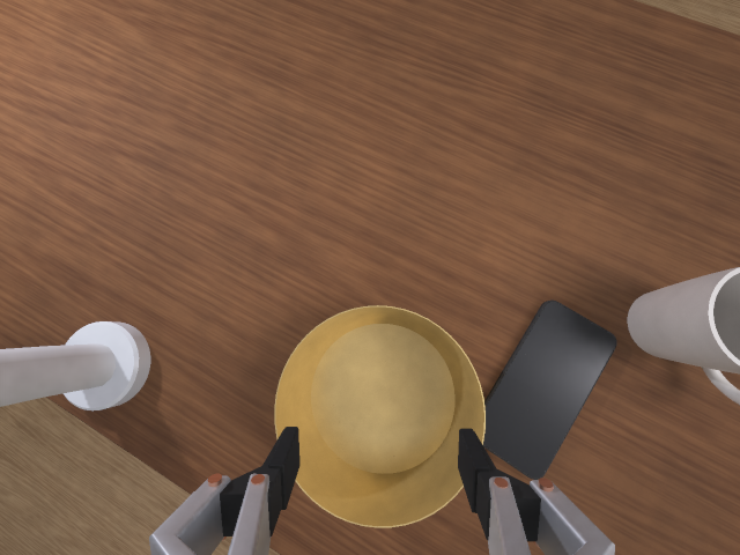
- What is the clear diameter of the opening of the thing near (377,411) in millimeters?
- About 164 millimetres.
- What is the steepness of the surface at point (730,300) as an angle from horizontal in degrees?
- About 85°.
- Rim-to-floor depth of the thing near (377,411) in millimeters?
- About 68 millimetres.
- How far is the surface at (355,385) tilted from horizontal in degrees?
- About 0°.
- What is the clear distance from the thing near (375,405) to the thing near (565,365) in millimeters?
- About 16 millimetres.
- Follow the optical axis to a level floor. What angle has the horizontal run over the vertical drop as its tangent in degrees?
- About 10°.
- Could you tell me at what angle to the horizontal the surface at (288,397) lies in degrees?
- About 84°.
